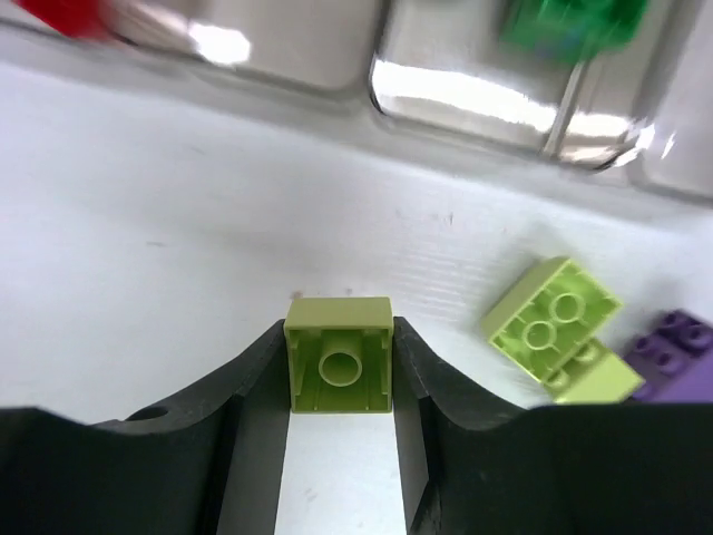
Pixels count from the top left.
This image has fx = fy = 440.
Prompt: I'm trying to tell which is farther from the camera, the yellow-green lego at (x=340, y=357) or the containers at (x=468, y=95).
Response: The containers

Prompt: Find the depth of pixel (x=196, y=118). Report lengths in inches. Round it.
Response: About 7 in

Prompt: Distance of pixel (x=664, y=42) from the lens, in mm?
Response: About 171 mm

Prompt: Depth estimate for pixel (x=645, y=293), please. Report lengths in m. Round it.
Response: About 0.20 m

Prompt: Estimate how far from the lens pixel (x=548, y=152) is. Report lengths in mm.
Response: About 184 mm

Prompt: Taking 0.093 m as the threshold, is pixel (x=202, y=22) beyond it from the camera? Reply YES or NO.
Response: YES

